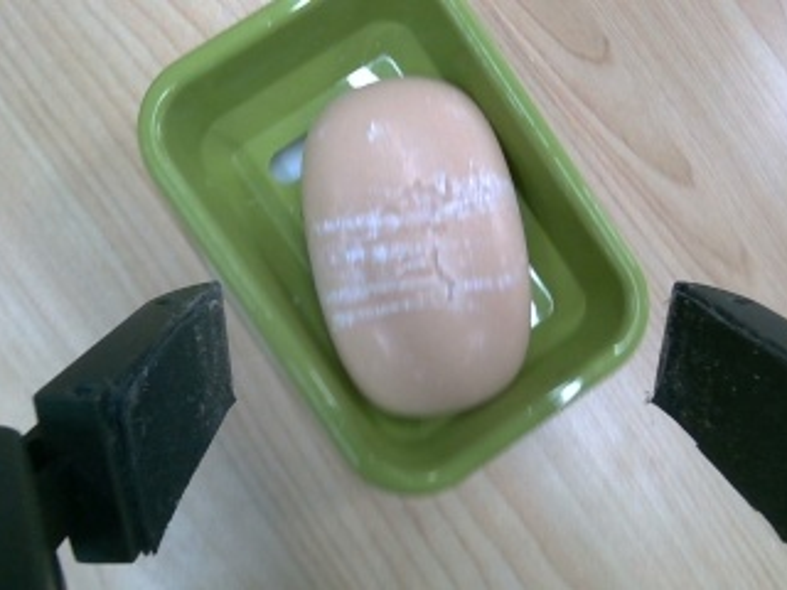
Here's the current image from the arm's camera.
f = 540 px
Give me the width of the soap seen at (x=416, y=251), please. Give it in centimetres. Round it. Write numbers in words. five centimetres
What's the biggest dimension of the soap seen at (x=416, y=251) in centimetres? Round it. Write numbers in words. nine centimetres
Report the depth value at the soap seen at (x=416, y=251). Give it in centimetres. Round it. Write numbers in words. thirteen centimetres
